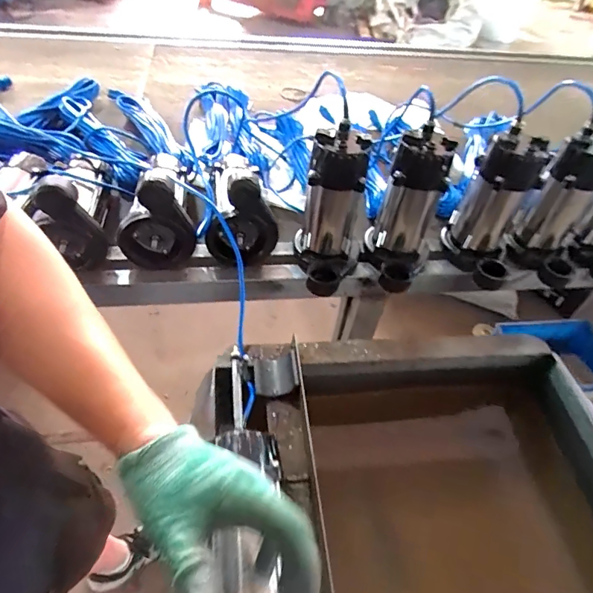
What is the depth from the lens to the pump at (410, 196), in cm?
72.7
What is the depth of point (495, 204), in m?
0.70
